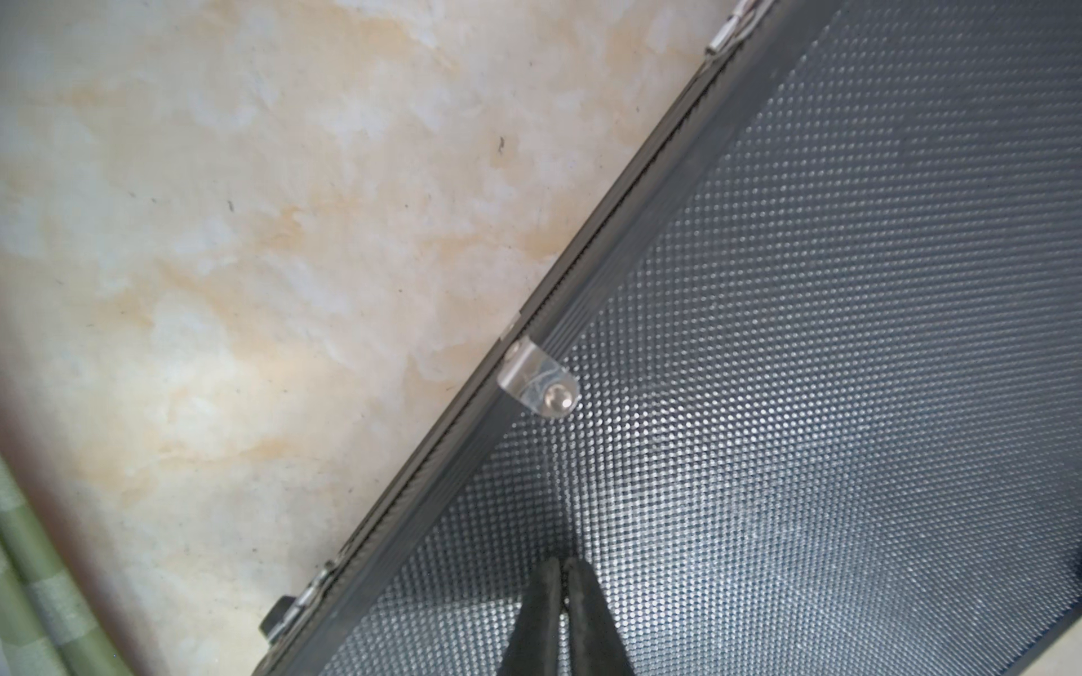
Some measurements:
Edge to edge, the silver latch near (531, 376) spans 1.1 cm.
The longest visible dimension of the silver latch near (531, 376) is 1.8 cm.
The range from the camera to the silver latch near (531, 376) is 7.8 cm.
